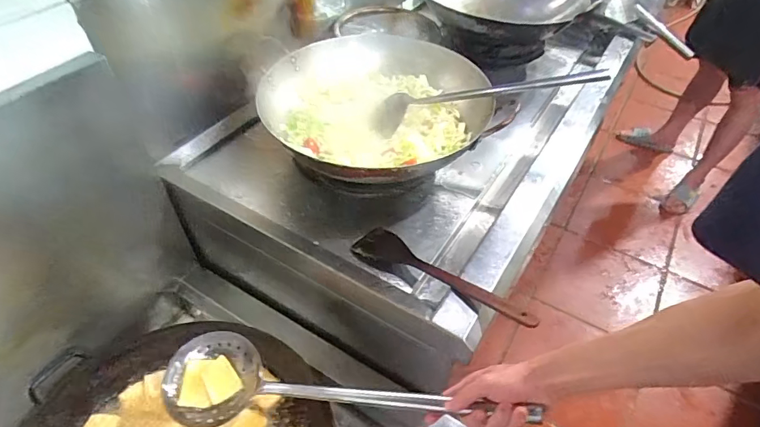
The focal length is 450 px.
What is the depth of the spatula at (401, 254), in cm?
79.2
